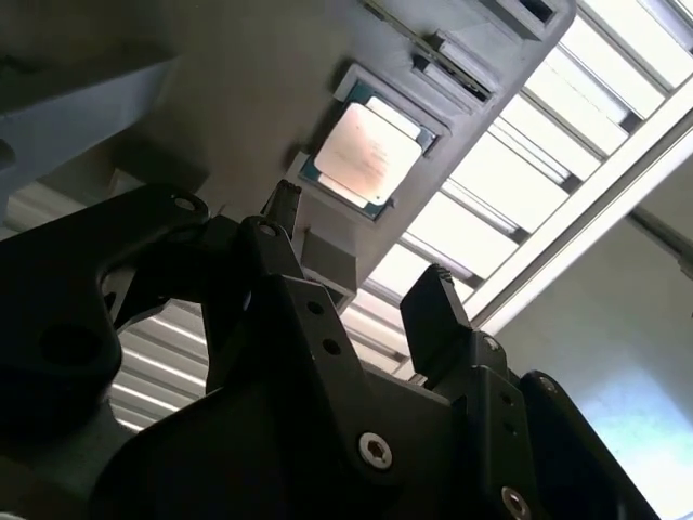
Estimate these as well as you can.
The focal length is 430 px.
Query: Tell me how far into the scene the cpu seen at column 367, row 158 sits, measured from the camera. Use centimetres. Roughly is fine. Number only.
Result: 21
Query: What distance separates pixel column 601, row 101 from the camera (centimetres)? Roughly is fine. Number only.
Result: 22
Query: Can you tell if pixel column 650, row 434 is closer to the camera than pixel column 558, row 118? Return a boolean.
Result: False
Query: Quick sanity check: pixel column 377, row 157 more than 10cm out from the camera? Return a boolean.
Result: True
